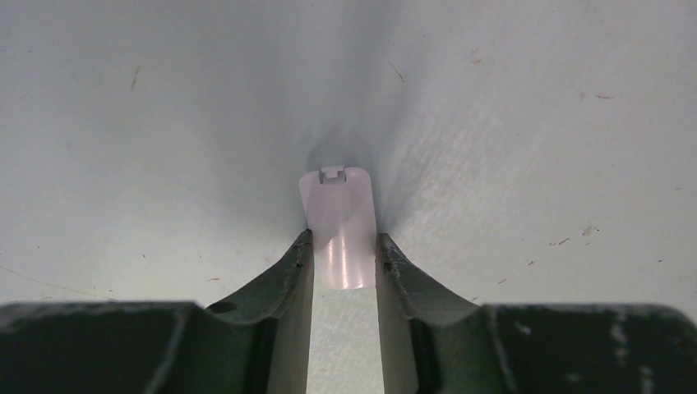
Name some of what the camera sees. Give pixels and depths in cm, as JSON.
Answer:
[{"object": "battery cover", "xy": [338, 226], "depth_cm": 14.3}]

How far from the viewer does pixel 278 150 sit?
13.2 cm

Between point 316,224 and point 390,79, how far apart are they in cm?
6.3

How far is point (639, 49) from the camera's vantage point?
0.12 m

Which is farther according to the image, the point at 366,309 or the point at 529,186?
the point at 366,309

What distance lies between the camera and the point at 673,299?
0.534 feet

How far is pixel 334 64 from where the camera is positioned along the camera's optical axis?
0.12 meters

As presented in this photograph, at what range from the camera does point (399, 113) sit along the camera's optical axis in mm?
125

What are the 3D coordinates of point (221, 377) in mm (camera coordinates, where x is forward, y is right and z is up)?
(44, -16, -23)

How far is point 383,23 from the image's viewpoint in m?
0.11

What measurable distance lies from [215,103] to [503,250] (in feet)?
0.42

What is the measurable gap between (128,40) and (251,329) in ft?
0.38

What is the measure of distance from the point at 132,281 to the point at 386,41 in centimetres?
15.0

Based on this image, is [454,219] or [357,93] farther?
[454,219]

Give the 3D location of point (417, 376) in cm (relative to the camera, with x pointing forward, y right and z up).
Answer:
(5.8, 1.1, -3.0)

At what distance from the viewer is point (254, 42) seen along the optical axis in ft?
0.38

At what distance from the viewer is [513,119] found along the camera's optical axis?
125 mm

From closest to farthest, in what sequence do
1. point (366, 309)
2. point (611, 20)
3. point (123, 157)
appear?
point (611, 20), point (123, 157), point (366, 309)
